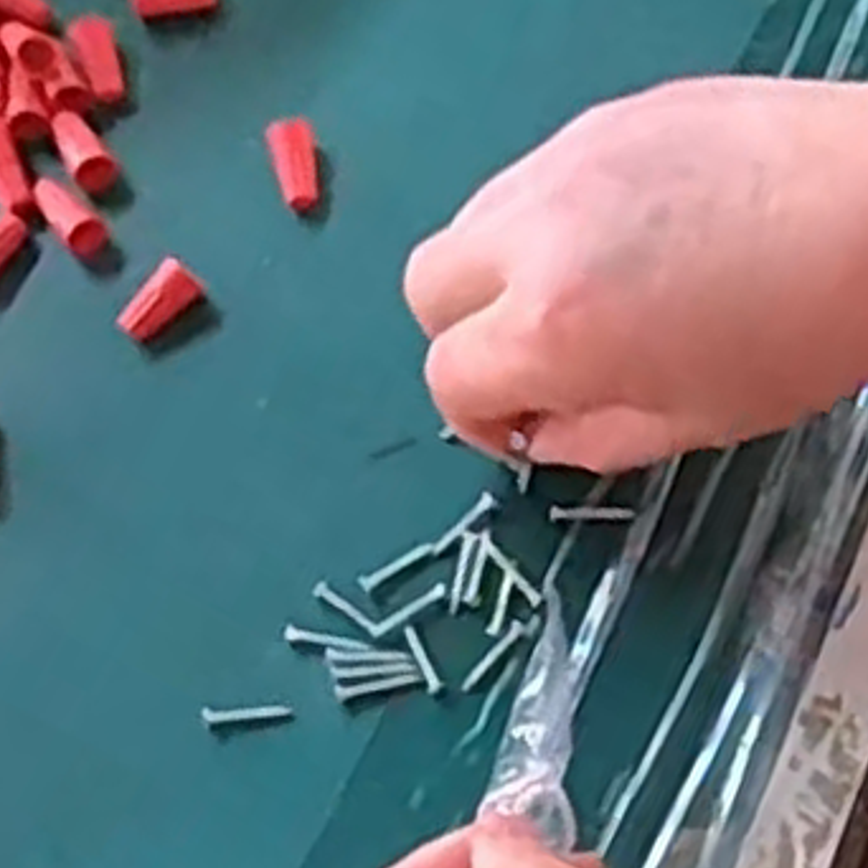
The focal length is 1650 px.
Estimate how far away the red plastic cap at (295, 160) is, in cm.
44.5
